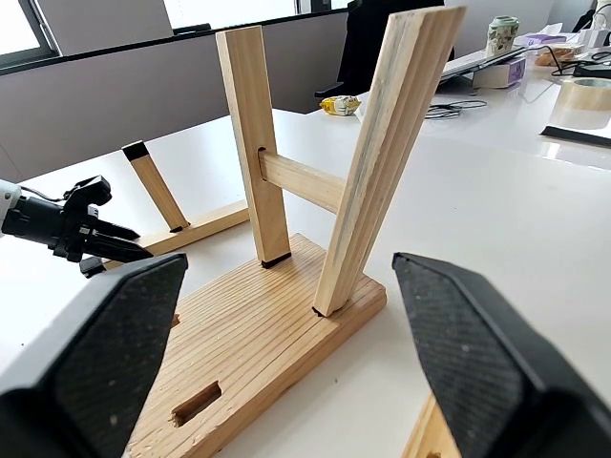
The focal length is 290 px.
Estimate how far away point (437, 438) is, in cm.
17.1
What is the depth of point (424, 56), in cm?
12.5
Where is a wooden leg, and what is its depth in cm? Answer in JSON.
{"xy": [241, 47], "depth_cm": 22.3}
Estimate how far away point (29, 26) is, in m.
0.95
